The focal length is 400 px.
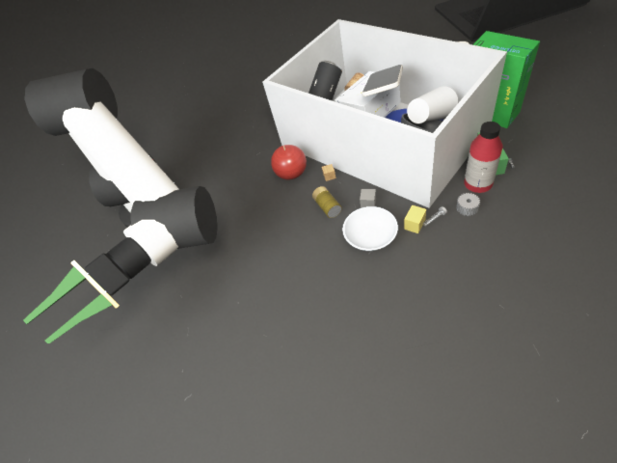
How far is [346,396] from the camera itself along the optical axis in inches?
22.74

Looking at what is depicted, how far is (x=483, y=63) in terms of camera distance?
0.752 meters

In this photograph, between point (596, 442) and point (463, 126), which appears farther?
point (463, 126)

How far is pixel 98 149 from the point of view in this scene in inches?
24.51

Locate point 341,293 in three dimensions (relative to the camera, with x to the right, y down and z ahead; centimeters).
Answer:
(5.7, 10.6, 67.9)

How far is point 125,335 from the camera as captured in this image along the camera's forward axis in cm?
70.8

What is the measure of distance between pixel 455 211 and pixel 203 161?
1.917ft

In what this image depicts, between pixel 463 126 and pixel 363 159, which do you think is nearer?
pixel 463 126

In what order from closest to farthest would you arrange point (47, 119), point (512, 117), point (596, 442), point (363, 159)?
1. point (596, 442)
2. point (47, 119)
3. point (363, 159)
4. point (512, 117)

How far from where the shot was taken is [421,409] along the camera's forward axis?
550mm

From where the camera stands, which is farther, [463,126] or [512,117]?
[512,117]

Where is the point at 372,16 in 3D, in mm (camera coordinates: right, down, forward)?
(198, -662, 1229)

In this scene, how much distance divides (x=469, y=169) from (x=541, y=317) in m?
0.281

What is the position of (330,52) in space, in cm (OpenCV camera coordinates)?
(5.0, -41.3, 91.9)

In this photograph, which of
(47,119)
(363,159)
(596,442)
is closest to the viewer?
(596,442)

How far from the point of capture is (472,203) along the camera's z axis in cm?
71.6

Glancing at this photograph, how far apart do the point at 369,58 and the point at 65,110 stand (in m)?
0.634

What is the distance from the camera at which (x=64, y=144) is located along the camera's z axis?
111.8 cm

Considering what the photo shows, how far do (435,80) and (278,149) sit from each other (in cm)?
36.6

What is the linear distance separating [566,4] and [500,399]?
1033 mm

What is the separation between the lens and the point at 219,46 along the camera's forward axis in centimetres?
129.6

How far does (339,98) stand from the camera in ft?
2.687

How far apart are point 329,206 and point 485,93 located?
349 mm
